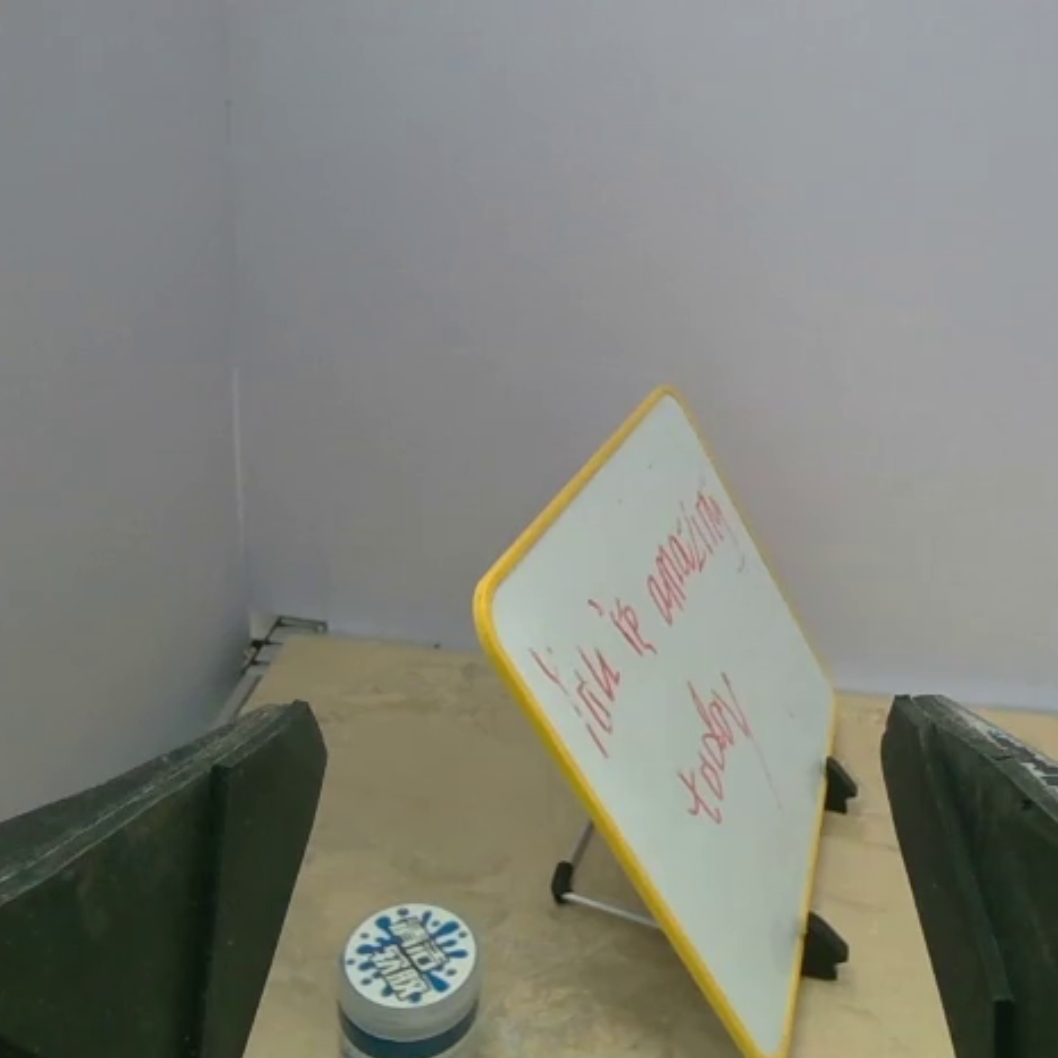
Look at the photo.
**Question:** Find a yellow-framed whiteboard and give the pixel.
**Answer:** [670, 702]

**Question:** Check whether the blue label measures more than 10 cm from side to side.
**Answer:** no

